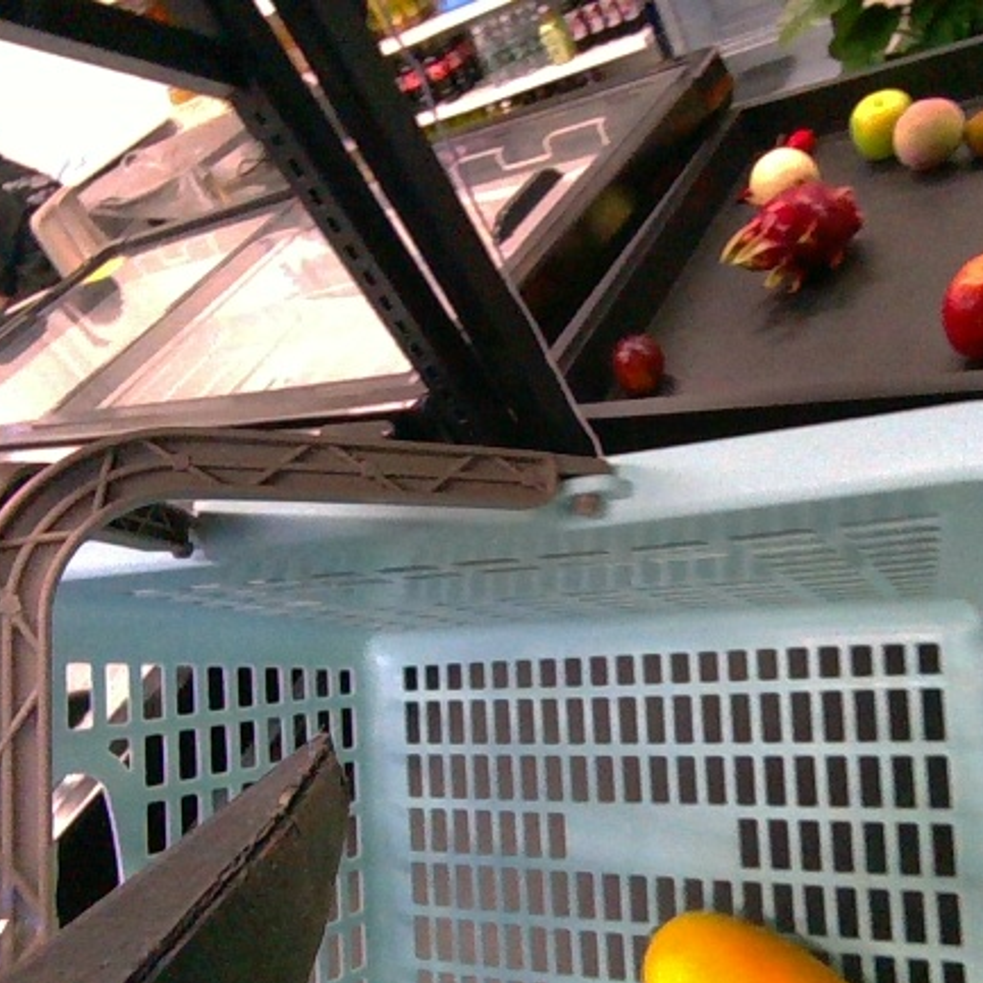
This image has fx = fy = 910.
the basket at [788, 679] left/right of gripper	right
the basket at [788, 679] forward separation from fingertips along the approach axis (centimetres)	24
